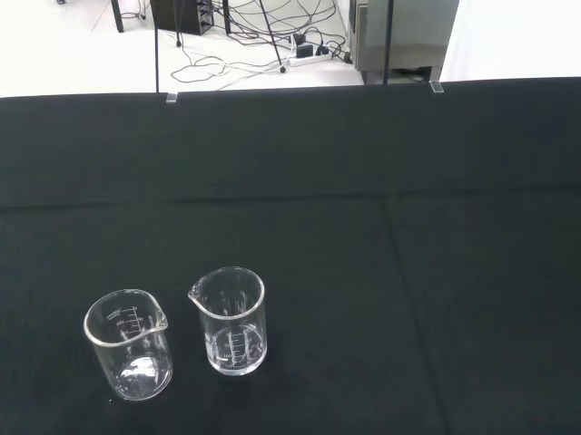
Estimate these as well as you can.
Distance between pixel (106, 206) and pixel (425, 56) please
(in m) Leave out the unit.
1.67

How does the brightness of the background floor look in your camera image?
Very bright, almost washed out

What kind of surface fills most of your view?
A black cloth-like covering

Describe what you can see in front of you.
Two clear glass beakers with white markings and pouring spouts stand side by side on a dark, creased covering, towards the lower left. Beyond the far edge is a pale floor with a tangle of dark cables, a power strip and part of a grey object.

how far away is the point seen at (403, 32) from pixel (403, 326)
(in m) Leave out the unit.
1.69

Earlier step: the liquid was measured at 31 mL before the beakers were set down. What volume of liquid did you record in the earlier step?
31 mL

